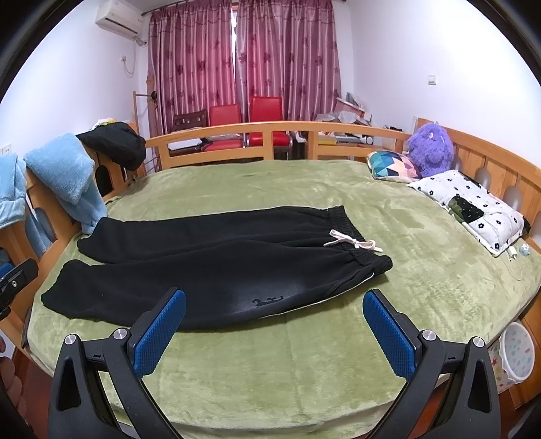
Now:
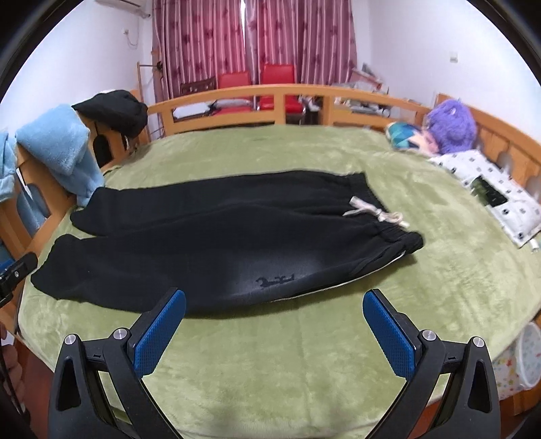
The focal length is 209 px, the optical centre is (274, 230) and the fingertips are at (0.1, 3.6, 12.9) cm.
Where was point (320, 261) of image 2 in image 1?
[303, 284]
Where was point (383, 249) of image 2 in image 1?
[354, 272]
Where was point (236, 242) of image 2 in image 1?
[234, 271]
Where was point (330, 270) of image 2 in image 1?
[310, 291]
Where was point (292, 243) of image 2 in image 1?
[280, 271]
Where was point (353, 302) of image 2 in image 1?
[331, 316]
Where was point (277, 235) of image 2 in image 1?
[268, 264]
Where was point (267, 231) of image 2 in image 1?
[260, 262]
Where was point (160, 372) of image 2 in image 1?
[175, 377]
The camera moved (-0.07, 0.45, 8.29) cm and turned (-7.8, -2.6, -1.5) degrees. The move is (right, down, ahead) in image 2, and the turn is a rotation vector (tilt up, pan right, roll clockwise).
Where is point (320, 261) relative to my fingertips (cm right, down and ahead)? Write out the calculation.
In image 1: (303, 284)
Lens distortion: small
With the camera's turn undone = (303, 284) rotated by (7.8, 2.6, 1.5) degrees = (311, 256)
Shift in x = 311 - 320 = -9 px, too small to triangulate
Depth by eye ≈ 34.9 cm
Right of the camera ≈ 7.8 cm
Down from the camera ≈ 5.4 cm
From the fingertips = (right, down, depth) - fingertips = (7.8, 5.4, 34.9) - (0.1, 3.6, 12.9) = (7.7, 1.8, 22.0) cm
Between the fingers? no
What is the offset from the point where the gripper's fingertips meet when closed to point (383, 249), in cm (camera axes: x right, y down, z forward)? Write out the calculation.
In image 1: (354, 272)
Lens distortion: too large to triangulate
Depth by eye ≈ 30.6 cm
Right of the camera ≈ 17.6 cm
Down from the camera ≈ 3.1 cm
From the fingertips = (right, down, depth) - fingertips = (17.6, 3.1, 30.6) - (0.1, 3.6, 12.9) = (17.5, -0.5, 17.7) cm
Between the fingers? no
